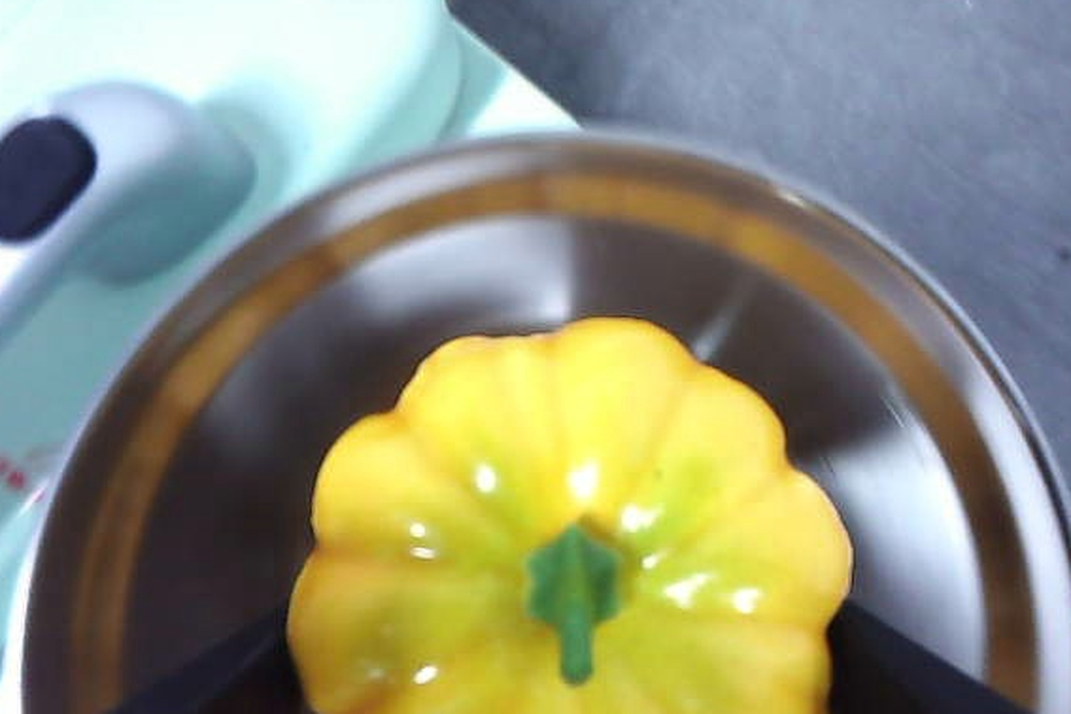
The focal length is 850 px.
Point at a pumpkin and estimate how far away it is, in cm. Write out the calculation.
Location: (565, 595)
Opposite edges: (311, 558), (824, 638)
Span in the image = √((824 − 311)² + (638 − 558)²) = 519 px
Actual span ≈ 6.9 cm
Distance from the camera = focal length × actual span / span in the image = 850 × 6.9 / 519 = 11.3 cm
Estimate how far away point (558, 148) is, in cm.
13.2
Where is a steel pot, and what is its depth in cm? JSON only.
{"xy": [1000, 467], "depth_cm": 11.9}
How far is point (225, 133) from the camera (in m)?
0.168
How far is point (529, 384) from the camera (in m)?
0.116
